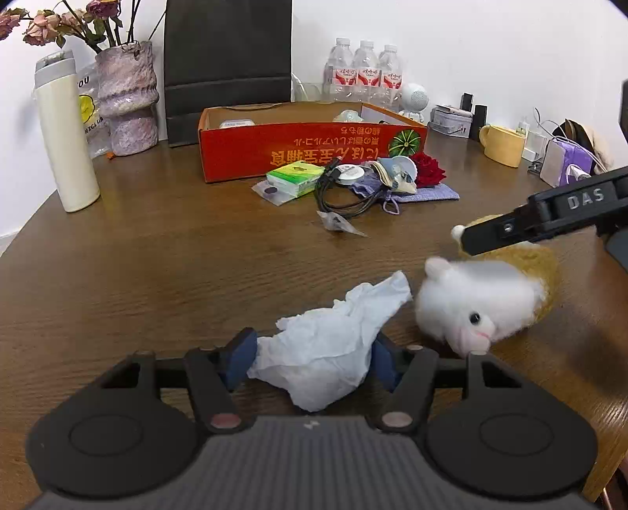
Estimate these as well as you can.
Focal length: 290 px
- Tell me the distance between the camera and point (83, 384). Give it in centimeters.
- 12.8cm
- Am I right that point (311, 263) is closer to the camera than point (539, 115), or not? (yes/no)
- yes
- How far does point (163, 283) lie from the point of view of this shot (centimeters)?
- 20.3cm
- does point (318, 108) sit further than 40cm away from the lens
(yes/no)
- yes
- Could you tell me how far apart point (311, 263) and point (83, 384) really are (centimeters)?
- 18.8cm
- Taking 18cm as the threshold, is point (322, 348) beyond it from the camera? (yes/no)
- no
